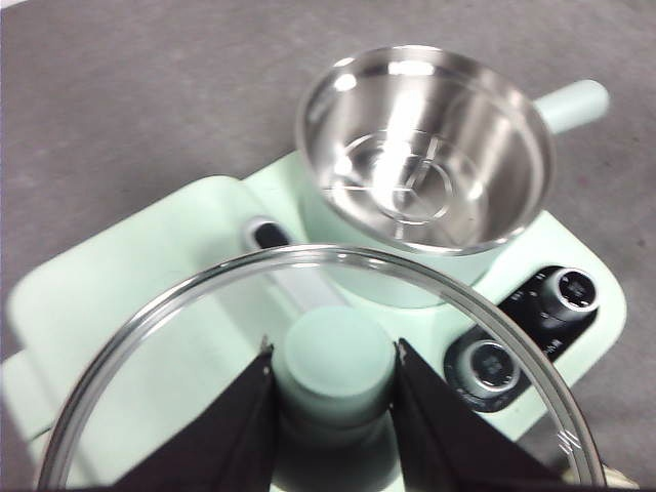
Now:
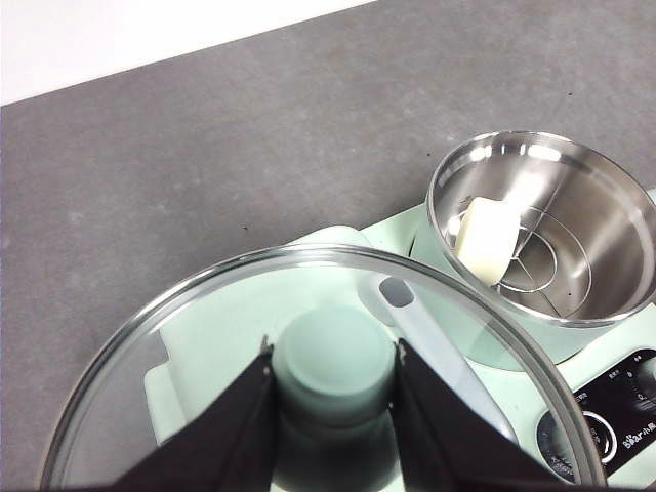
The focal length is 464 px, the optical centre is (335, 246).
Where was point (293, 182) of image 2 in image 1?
[174, 134]
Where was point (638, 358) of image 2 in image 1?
[541, 276]
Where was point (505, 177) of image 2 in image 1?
[383, 102]
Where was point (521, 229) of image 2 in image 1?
[409, 156]
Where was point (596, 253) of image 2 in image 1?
[488, 169]
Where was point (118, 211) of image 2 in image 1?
out of view
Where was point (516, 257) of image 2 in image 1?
[408, 188]
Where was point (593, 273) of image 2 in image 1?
[489, 190]
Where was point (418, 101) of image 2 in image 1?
[308, 28]
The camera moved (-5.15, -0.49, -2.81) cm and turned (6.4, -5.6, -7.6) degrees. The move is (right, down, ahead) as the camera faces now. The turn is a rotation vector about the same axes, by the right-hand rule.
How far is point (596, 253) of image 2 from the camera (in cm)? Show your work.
Same point in image 1: (488, 169)
Lens distortion: small
Corrected for the turn = (488, 169) rotated by (-6.4, 5.6, 7.6) degrees = (544, 244)
Disparity in x = 544 - 596 = -52 px
Pixels from centre = 544 - 335 = 209 px
Depth = (focal length × move right - pixels from centre × move ahead) / disparity = (464 × (-5.15) - 209 × (-2.81)) / (-52) = (-2389.6 - (-587.29)) / (-52) = -1802.31 / (-52) = 34.7 cm
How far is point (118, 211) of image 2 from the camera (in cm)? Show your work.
Same point in image 1: out of view, so can't triangulate
Estimated depth ≈ 46.4 cm
